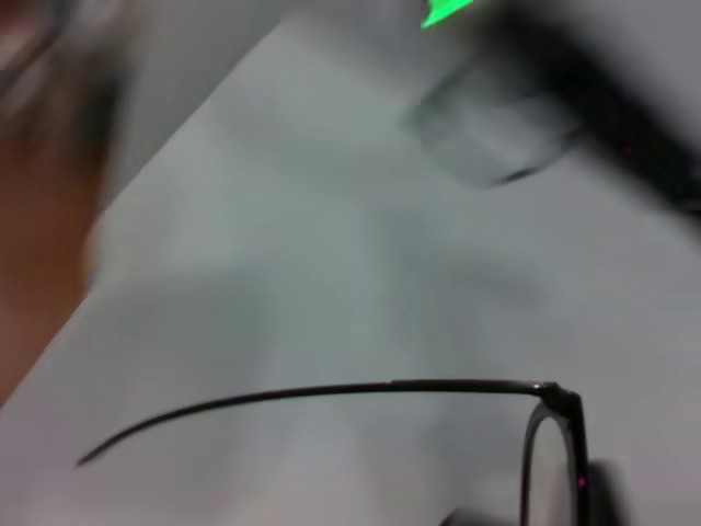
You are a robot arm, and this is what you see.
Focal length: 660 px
What is the depth value of point x=673, y=33? Roughly is fine. Answer: 0.54 m
How far is point x=248, y=506 from where the picture was taken? Roughly is fine. Answer: 0.27 m
How far is point x=248, y=506 located from point x=673, y=33? Roughly is fine. Answer: 0.49 m
